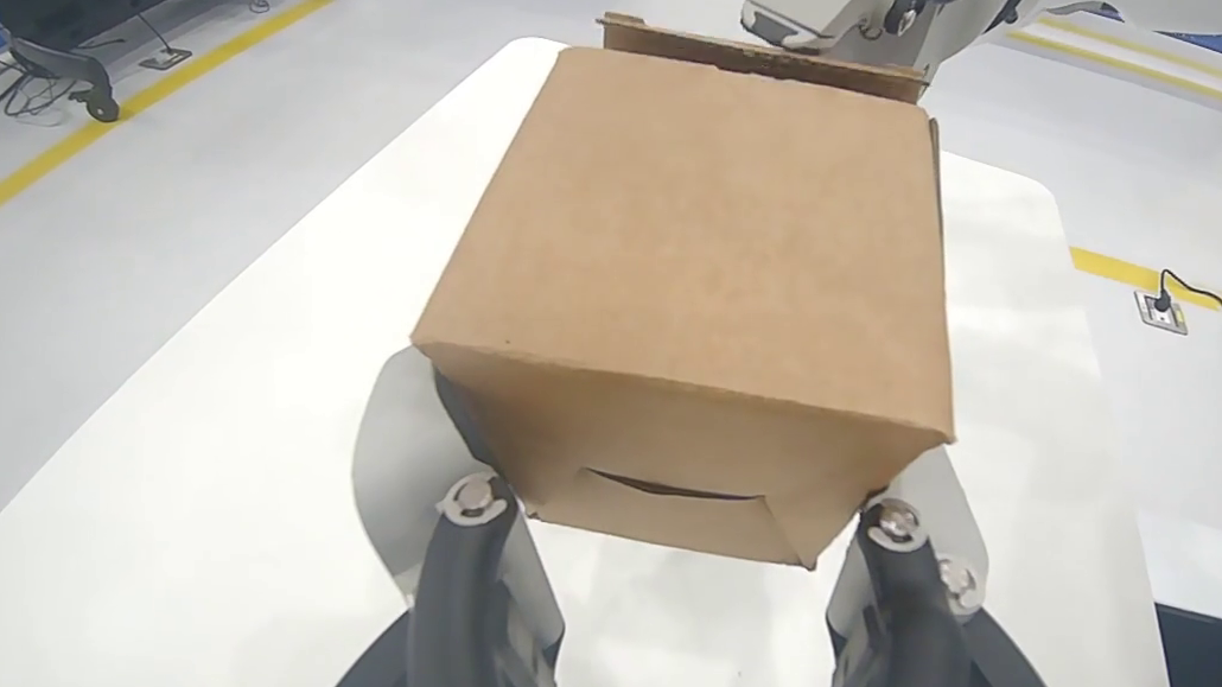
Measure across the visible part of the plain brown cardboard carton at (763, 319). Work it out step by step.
Actual size ≈ 8.1 cm
Edges: (446, 264), (950, 352)
Apparent size = √((950 - 446)² + (352 - 264)²) = 512 px
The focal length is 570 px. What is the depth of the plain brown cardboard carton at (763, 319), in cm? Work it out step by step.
Depth = focal length × actual size / apparent size = 570 × 8.1 / 512 = 9.0 cm
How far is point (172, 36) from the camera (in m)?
1.735
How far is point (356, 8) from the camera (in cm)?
194.4
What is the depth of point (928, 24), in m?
0.173
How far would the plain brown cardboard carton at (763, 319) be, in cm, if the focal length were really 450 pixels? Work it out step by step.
Depth = focal length × actual size / apparent size = 450 × 8.1 / 512 = 7.1 cm
